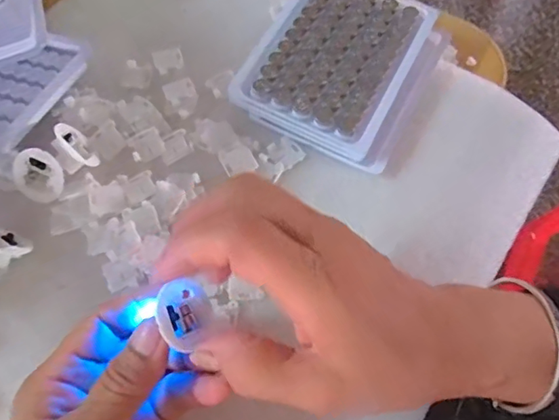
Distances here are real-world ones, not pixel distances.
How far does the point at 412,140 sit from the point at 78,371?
239 millimetres

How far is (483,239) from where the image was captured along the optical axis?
329 mm

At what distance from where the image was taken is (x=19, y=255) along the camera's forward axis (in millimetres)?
313

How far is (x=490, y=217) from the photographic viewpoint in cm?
33.4

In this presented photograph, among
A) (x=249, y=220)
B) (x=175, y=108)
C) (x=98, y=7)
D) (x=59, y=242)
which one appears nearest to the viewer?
(x=249, y=220)

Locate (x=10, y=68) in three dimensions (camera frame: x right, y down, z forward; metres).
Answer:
(-0.179, -0.095, 0.358)

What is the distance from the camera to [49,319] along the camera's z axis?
0.298 meters

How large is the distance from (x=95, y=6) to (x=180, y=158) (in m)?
0.151

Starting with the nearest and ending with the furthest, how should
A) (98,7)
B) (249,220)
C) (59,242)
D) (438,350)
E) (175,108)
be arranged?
1. (249,220)
2. (438,350)
3. (59,242)
4. (175,108)
5. (98,7)

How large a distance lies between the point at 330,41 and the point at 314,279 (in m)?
0.221

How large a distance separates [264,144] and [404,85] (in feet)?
0.344

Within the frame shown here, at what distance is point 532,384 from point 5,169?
1.039ft

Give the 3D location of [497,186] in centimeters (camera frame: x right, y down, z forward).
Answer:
(14.7, -1.6, 34.4)

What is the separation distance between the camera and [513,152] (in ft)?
1.158

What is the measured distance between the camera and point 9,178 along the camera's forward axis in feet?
1.085

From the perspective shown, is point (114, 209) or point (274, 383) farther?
point (114, 209)

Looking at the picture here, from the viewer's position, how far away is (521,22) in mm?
1377

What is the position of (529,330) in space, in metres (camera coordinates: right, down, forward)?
(0.112, 0.054, 0.227)

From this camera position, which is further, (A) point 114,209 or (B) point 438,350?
(A) point 114,209

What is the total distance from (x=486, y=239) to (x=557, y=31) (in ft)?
4.222

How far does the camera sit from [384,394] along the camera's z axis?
200mm

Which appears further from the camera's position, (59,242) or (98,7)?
(98,7)

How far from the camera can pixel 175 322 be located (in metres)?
0.231
